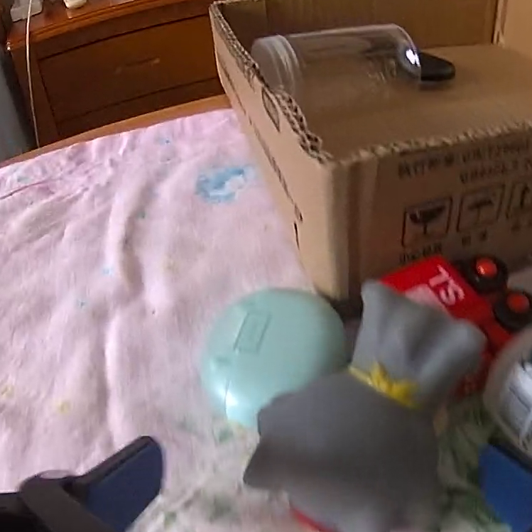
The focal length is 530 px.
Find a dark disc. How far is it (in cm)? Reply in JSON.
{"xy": [437, 69], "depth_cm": 32.6}
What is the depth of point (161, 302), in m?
0.22
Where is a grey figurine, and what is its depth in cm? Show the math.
Position in the image: (366, 410)
Endpoints: (312, 520), (456, 318)
Size in the image = √((456 - 312)² + (520 - 318)²) = 248 px
Real size ≈ 6.9 cm
Distance = focal length · real size / size in the image = 530 · 6.9 / 248 = 14.7 cm
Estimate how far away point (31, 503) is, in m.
0.08
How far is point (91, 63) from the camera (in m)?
0.88
